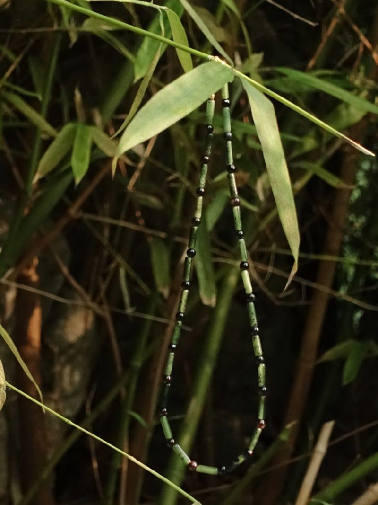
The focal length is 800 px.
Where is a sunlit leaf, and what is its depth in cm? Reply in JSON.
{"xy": [275, 166], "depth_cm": 43.3}
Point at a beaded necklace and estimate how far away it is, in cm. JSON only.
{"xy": [186, 290], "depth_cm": 46.7}
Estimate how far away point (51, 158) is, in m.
0.60
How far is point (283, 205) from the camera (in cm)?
43.4
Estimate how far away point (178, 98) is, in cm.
40.8
